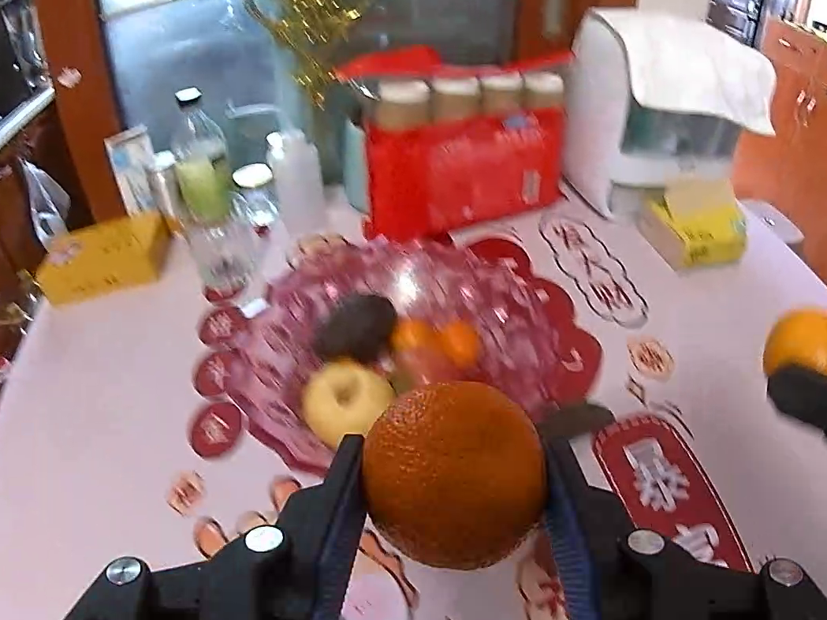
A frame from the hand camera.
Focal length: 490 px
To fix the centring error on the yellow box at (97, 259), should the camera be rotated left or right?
Left

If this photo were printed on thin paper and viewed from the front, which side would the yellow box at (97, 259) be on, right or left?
Left

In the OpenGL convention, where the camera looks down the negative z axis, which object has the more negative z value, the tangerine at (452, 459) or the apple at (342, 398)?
The apple

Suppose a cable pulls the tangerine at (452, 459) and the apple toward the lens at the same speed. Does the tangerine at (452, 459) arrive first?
Yes

